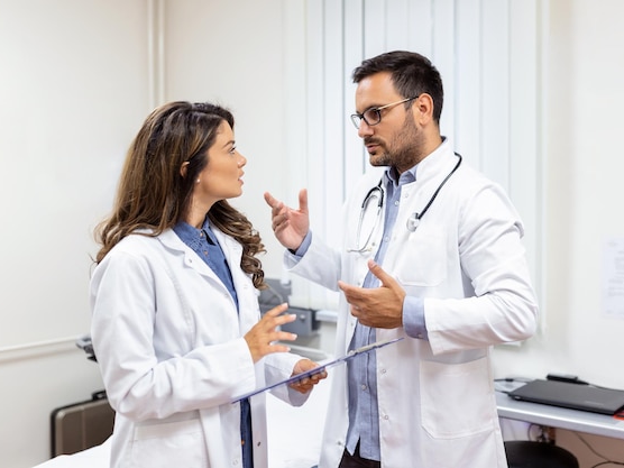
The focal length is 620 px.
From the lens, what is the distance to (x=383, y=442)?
1433 millimetres

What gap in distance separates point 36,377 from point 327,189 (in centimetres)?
164

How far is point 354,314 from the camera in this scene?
4.49ft

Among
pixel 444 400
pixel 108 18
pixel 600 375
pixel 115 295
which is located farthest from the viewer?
pixel 108 18

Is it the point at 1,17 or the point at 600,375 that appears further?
the point at 1,17

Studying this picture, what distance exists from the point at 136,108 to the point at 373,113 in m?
2.12

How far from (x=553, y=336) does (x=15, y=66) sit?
2565 mm

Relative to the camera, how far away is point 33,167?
290 centimetres

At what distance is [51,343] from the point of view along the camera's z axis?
300 cm

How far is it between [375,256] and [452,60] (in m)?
1.19

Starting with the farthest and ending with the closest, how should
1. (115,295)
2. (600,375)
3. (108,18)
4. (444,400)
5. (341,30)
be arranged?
(108,18)
(341,30)
(600,375)
(444,400)
(115,295)

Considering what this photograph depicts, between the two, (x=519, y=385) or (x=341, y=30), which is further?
(x=341, y=30)

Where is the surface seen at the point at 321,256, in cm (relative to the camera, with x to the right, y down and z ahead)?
(3, 6, 170)

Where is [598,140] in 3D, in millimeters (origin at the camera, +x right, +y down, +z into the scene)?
(997, -324, 2157)

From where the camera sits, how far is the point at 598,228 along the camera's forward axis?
7.13 ft

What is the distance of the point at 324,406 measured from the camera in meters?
2.00

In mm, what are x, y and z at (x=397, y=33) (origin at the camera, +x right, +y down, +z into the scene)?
(349, -817, 2532)

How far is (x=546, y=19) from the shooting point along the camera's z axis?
7.24ft

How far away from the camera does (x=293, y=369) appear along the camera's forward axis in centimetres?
136

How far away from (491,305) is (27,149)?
237 cm

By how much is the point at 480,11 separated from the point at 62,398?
259cm

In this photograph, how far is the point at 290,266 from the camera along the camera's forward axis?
67.5 inches

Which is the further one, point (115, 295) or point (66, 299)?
point (66, 299)
